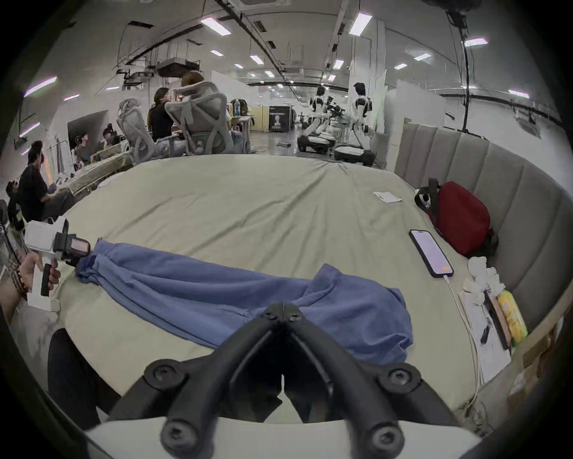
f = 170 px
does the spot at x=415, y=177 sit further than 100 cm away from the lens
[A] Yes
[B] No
[B] No
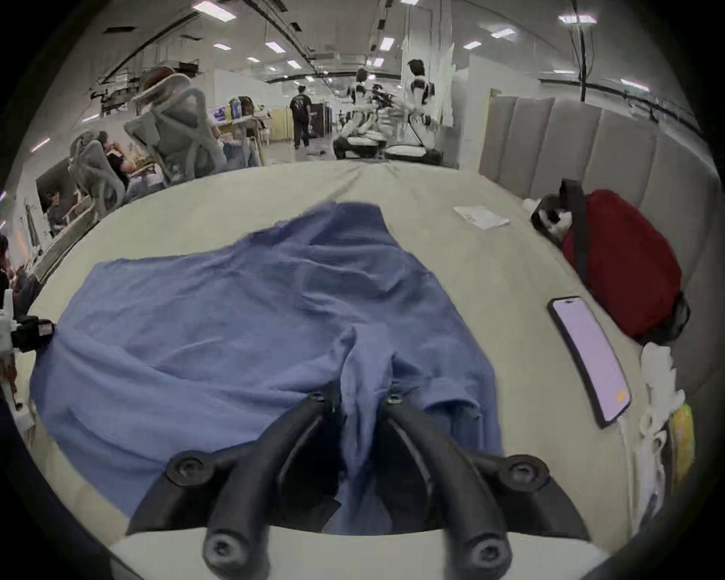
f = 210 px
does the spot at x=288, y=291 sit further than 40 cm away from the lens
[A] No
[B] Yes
[A] No
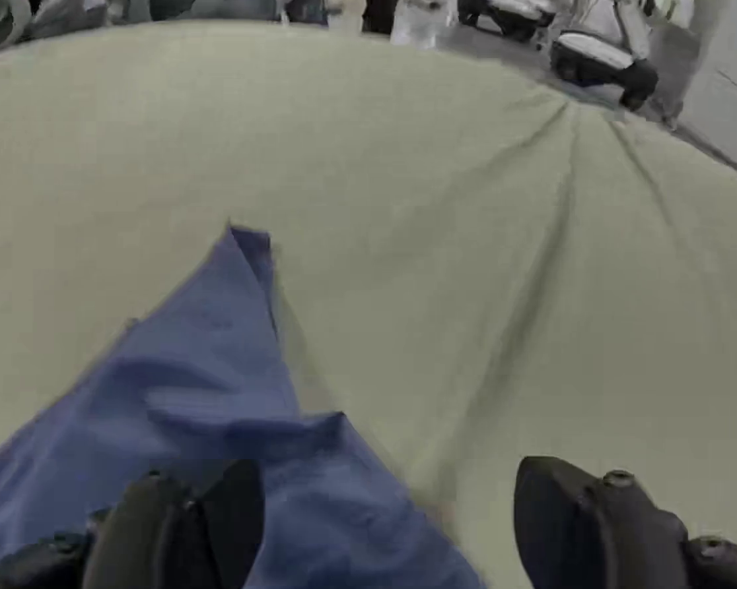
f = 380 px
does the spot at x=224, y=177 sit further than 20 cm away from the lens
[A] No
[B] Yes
[B] Yes
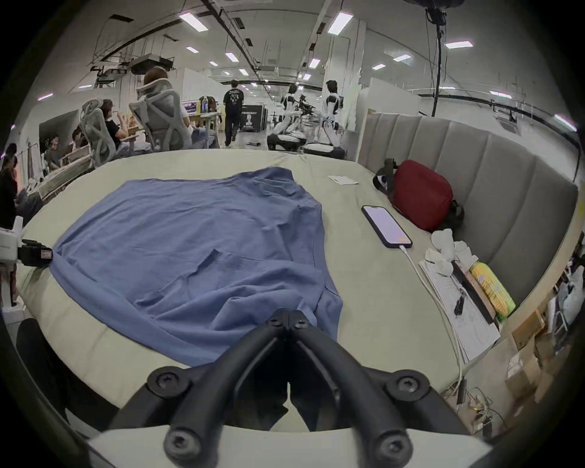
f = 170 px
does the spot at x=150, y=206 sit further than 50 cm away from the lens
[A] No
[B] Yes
[A] No
